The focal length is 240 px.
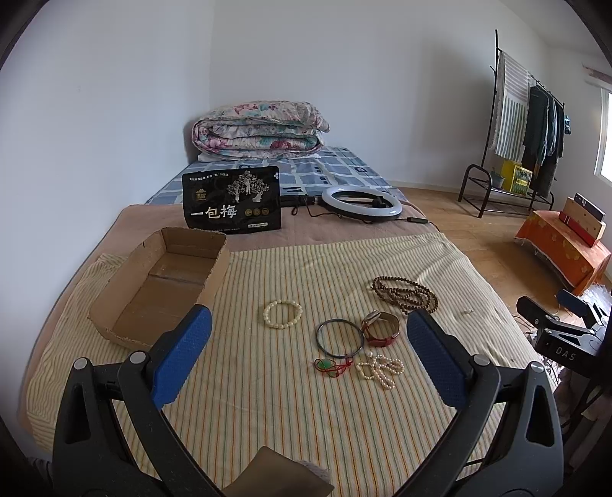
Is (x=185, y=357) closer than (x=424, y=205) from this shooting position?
Yes

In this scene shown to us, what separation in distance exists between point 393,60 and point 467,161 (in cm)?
120.3

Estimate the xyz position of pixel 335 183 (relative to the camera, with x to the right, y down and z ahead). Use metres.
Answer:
(0.115, -0.236, 0.942)

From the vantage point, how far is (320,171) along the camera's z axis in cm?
107.8

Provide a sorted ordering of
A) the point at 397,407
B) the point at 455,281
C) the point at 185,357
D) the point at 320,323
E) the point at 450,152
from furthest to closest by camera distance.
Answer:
the point at 450,152 → the point at 455,281 → the point at 320,323 → the point at 397,407 → the point at 185,357

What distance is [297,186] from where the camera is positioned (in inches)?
34.97

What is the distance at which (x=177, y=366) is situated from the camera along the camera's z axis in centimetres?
7.1

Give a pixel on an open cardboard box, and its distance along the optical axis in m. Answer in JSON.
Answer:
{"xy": [163, 283], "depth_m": 0.377}

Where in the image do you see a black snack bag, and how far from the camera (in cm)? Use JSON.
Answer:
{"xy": [232, 199], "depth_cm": 53.4}

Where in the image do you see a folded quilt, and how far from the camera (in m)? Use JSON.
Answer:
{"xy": [260, 130], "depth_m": 1.151}

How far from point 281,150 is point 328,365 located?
1.18 metres

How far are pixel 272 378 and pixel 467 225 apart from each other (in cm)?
169.1

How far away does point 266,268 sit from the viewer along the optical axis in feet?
1.48

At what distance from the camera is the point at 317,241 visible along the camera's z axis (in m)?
0.55

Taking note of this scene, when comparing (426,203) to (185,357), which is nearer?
(185,357)

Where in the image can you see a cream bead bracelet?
(282, 314)

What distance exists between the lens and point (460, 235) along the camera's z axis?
129.8cm

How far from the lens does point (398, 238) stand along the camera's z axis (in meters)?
0.56

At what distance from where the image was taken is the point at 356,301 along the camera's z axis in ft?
1.27

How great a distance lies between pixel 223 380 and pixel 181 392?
6.2 cm

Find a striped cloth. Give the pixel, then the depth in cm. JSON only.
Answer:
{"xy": [268, 382], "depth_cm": 25.9}

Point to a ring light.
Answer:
(362, 203)

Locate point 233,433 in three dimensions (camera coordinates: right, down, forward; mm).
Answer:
(-85, 222, 194)
